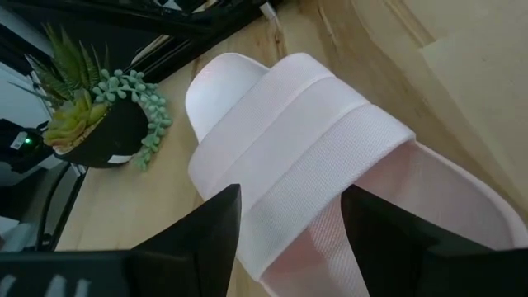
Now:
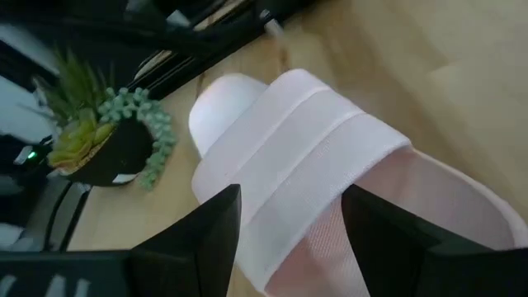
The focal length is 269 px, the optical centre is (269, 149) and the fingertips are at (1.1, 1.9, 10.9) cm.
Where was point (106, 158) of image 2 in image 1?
[101, 138]
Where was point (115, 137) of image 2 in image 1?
[109, 117]
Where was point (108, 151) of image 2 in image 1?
[102, 131]
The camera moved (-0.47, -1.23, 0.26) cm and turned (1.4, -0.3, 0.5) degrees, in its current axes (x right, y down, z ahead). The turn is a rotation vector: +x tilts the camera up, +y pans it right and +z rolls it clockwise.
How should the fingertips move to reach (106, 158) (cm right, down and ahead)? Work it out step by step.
Same point in image 1: (101, 138)
Lens distortion: small
With the camera's turn undone = (101, 138) rotated by (-1.4, 0.3, -0.5) degrees = (103, 146)
Shift in y = 146 - 158 = -12 px
Pixels from centre = 146 - 149 = -3 px
Depth = (focal length × move down - pixels from centre × move ahead) / shift = (269 × (-1.23) - (-3) × 0.26) / (-12) = (-330.87 - (-0.78)) / (-12) = -330.09 / (-12) = 27.5 cm
Right of the camera ≈ -16.9 cm
Down from the camera ≈ 1.0 cm
From the fingertips = (right, down, depth) - fingertips = (-16.9, 1.0, 27.5) - (1.1, 1.9, 10.9) = (-18.0, -0.9, 16.6) cm
Between the fingers? no
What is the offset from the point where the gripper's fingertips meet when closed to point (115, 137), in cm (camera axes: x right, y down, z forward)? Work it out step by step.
Same point in image 1: (109, 117)
Lens distortion: small
With the camera's turn undone = (109, 117) rotated by (-1.4, 0.3, -0.5) degrees = (111, 125)
Shift in y = 125 - 137 = -12 px
Pixels from centre = 125 - 149 = -24 px
Depth = (focal length × move down - pixels from centre × move ahead) / shift = (269 × (-1.23) - (-24) × 0.26) / (-12) = (-330.87 - (-6.24)) / (-12) = -324.63 / (-12) = 27.1 cm
Right of the camera ≈ -15.8 cm
Down from the camera ≈ -1.2 cm
From the fingertips = (right, down, depth) - fingertips = (-15.8, -1.2, 27.1) - (1.1, 1.9, 10.9) = (-16.9, -3.1, 16.2) cm
Between the fingers? no
